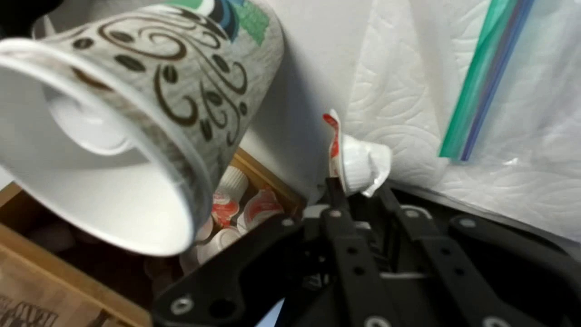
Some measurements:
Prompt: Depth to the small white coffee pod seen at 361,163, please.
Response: approx. 6.1 inches

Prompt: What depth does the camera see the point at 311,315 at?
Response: approx. 3.2 inches

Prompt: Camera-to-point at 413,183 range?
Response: approx. 8.7 inches

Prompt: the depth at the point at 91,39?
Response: approx. 3.7 inches

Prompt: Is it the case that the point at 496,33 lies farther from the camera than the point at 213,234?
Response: no

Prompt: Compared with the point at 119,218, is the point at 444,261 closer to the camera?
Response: yes

